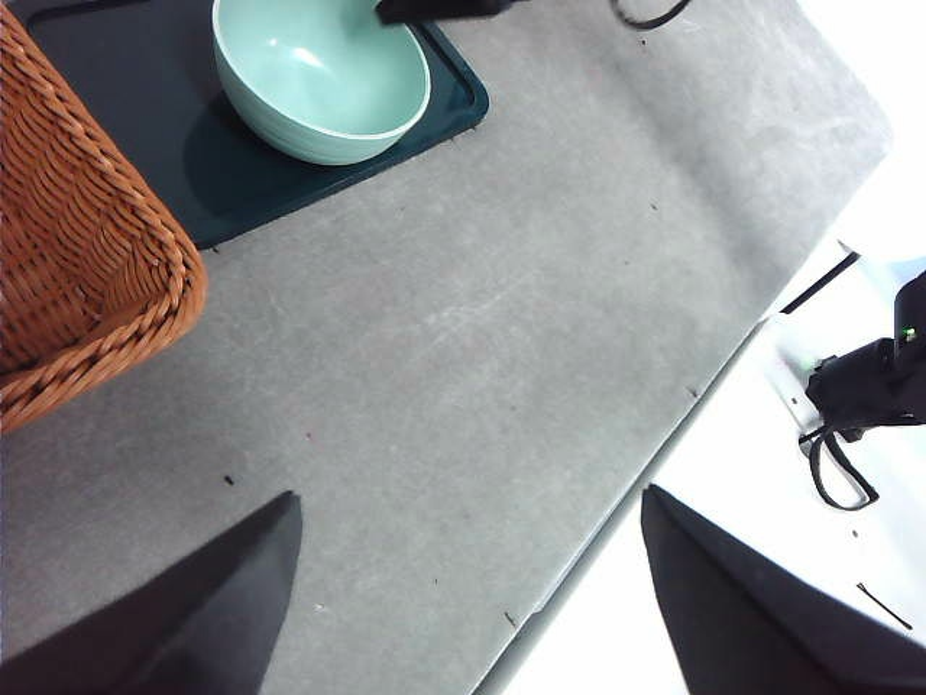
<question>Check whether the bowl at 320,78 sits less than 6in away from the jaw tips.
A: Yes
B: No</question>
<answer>B</answer>
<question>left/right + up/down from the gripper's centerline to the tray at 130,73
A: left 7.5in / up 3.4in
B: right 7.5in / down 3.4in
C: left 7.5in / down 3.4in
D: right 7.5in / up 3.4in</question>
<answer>A</answer>
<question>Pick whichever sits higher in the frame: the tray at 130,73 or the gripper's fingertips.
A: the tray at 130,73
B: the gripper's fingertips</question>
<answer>A</answer>
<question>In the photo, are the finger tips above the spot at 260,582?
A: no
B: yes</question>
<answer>B</answer>
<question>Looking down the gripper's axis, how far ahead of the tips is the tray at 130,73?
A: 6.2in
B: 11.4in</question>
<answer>B</answer>
